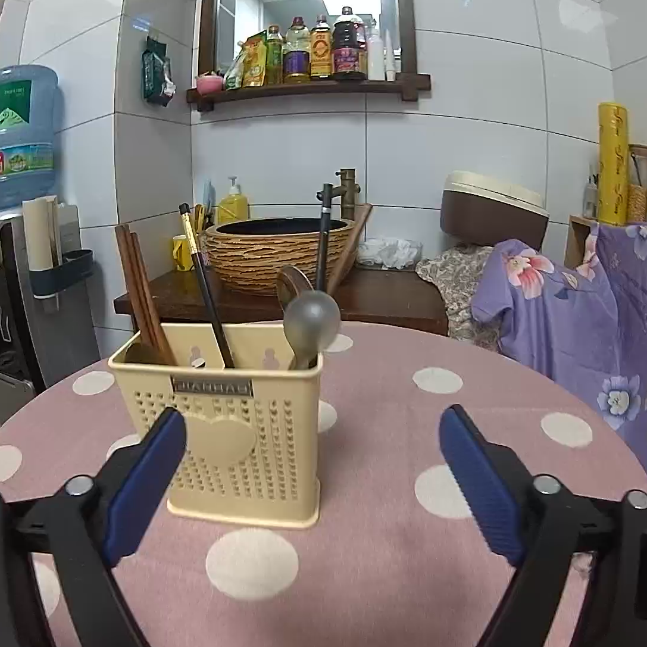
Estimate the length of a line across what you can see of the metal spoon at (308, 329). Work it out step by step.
Actual span ~ 3.5 cm
Edges: (284, 329), (338, 329)
Span in the image = 338 - 284 = 54 px
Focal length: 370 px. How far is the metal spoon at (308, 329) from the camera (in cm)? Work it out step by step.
Distance = focal length * actual span / span in the image = 370 * 3.5 / 54 = 24.0 cm
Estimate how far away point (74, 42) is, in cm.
66.8
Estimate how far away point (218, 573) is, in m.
0.22
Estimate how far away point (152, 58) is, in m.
0.77
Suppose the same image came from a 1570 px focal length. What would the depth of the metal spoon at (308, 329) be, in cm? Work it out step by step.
Distance = focal length * actual span / span in the image = 1570 * 3.5 / 54 = 101.8 cm
